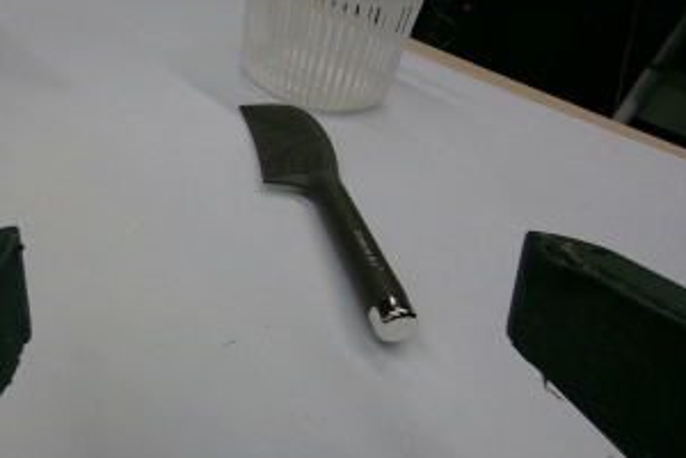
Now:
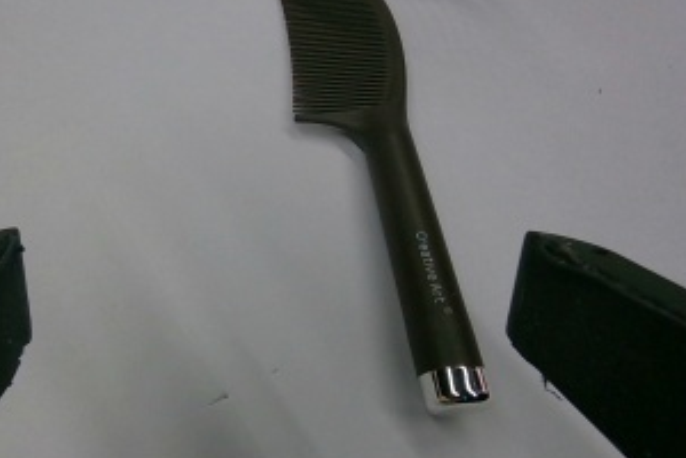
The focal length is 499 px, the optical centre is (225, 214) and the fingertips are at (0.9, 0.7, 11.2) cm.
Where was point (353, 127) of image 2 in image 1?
[304, 185]
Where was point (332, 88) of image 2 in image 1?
[286, 163]
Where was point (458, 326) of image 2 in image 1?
[387, 277]
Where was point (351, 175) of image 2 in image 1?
[307, 217]
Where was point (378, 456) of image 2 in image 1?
[346, 374]
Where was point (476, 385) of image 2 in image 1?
[404, 305]
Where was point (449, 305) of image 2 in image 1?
[381, 267]
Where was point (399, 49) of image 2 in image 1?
[329, 142]
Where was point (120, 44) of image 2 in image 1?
[130, 143]
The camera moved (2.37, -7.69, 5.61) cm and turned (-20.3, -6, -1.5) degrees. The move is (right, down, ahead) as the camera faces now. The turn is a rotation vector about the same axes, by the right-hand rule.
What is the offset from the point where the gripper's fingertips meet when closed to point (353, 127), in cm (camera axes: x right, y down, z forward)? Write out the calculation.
In image 1: (304, 185)
Lens distortion: small
Without the rotation = (304, 185) rotated by (20.3, 6, 1.5) degrees = (372, -4)
Shift in y = -4 - 127 = -131 px
Pixels from centre = -4 - 214 = -218 px
Depth = (focal length × move down - pixels from centre × move ahead) / shift = (499 × (-7.69) - (-218) × 5.61) / (-131) = (-3837.31 - (-1222.98)) / (-131) = -2614.33 / (-131) = 20.0 cm
Right of the camera = (x - centre x) × depth / focal length = (353 - 225) × 20.0 / 499 = 5.1 cm
Down from the camera = (y - centre y) × depth / focal length = (127 - 214) × 20.0 / 499 = -3.5 cm
Offset = (right, down, depth) - fingertips = (5.1, -3.5, 20.0) - (0.9, 0.7, 11.2) = (4.2, -4.2, 8.8) cm
Would closing now pinch that exact spot? no
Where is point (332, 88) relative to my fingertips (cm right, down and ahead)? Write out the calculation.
In image 1: (286, 163)
Lens distortion: small
Without the rotation = (286, 163) rotated by (20.3, 6, 1.5) degrees = (354, -31)
Shift in y = -31 - 88 = -119 px
Pixels from centre = -31 - 214 = -245 px
Depth = (focal length × move down - pixels from centre × move ahead) / shift = (499 × (-7.69) - (-245) × 5.61) / (-119) = (-3837.31 - (-1374.45)) / (-119) = -2462.86 / (-119) = 20.7 cm
Right of the camera = (x - centre x) × depth / focal length = (332 - 225) × 20.7 / 499 = 4.4 cm
Down from the camera = (y - centre y) × depth / focal length = (88 - 214) × 20.7 / 499 = -5.2 cm
Offset = (right, down, depth) - fingertips = (4.4, -5.2, 20.7) - (0.9, 0.7, 11.2) = (3.5, -5.9, 9.5) cm
Would closing now pinch that exact spot? no
